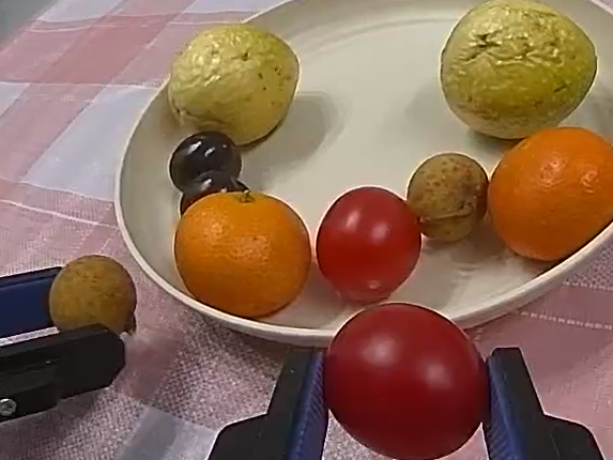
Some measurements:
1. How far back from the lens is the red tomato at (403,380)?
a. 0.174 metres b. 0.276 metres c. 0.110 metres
c.
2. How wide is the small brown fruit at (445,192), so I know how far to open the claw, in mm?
23 millimetres
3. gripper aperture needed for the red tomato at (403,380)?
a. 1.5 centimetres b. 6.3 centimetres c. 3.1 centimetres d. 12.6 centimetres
c.
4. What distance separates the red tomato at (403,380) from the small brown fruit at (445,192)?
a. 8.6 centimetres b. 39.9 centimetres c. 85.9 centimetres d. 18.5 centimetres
a.
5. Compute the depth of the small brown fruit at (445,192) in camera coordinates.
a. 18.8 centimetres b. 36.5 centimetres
a.
